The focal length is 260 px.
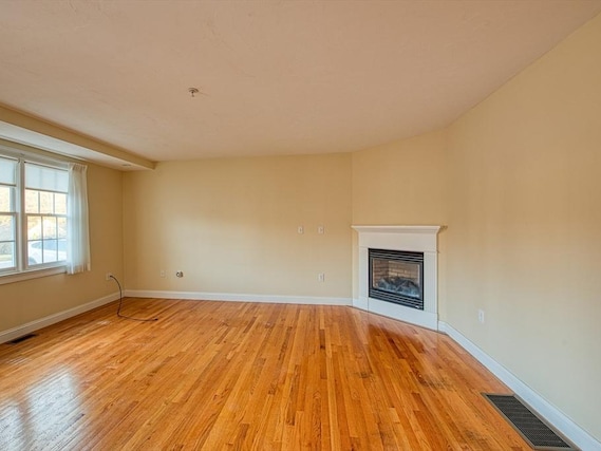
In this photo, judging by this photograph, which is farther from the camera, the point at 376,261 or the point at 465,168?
the point at 376,261

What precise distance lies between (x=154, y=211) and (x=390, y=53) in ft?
14.9

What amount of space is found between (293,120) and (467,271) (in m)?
2.51

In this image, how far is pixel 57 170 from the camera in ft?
12.1

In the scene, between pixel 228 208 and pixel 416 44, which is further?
pixel 228 208

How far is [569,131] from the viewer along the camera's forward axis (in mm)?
1692

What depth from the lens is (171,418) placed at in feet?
5.96

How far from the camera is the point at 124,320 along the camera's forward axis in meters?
3.67

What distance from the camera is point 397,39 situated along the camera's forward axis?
1.64m

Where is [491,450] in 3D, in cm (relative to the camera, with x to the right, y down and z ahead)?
(114, 135, 159)

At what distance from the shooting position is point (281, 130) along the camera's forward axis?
321 cm

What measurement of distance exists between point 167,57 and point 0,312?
3536mm

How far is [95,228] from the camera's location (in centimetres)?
425

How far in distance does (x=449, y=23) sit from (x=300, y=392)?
8.90ft

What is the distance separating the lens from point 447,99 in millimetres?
2494

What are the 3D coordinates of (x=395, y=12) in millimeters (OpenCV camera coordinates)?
(510, -1151, 1418)

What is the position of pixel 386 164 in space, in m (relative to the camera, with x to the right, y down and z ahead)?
(1.25, -0.90, 3.85)

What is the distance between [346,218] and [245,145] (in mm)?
1965

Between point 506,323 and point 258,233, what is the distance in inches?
136

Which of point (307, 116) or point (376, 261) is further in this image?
point (376, 261)

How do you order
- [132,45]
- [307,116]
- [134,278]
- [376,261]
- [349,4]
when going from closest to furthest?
[349,4]
[132,45]
[307,116]
[376,261]
[134,278]

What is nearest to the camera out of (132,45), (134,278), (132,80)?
(132,45)

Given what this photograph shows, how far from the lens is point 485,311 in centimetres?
254
